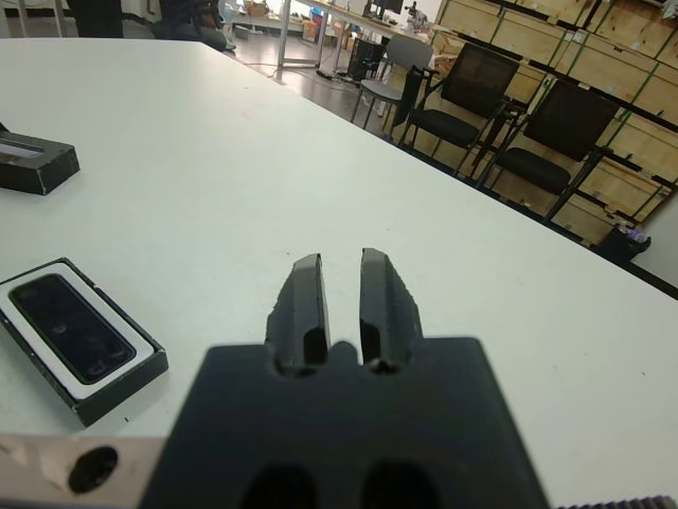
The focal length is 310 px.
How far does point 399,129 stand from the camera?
2573mm

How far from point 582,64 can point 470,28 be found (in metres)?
0.817

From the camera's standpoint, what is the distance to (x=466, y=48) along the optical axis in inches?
83.65

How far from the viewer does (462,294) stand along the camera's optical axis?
339 millimetres

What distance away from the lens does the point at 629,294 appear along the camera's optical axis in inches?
17.37

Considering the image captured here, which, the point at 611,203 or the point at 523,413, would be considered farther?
the point at 611,203

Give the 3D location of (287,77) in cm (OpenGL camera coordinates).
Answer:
(-62.4, 193.6, -313.2)

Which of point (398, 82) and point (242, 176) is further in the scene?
point (398, 82)

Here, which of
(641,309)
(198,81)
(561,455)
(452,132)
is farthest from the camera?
(452,132)

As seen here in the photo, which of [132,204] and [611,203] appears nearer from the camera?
[132,204]

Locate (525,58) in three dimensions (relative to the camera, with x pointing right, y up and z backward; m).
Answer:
(1.210, 1.466, -2.138)

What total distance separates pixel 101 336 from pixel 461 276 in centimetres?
32.9

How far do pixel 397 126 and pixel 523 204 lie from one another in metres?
1.154

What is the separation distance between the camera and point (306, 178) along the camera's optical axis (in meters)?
0.429

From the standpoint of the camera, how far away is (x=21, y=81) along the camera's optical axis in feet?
1.386

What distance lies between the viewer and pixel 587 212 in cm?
224.1

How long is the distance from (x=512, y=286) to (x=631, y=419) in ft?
0.534

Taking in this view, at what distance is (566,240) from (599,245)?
2.211 m

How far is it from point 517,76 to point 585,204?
1.023 m

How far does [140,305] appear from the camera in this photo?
0.229 m

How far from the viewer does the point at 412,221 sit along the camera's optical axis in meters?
0.426

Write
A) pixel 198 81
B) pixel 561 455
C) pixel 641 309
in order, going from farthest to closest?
pixel 198 81
pixel 641 309
pixel 561 455

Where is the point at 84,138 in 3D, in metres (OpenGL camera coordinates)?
(-0.309, 0.155, -0.360)
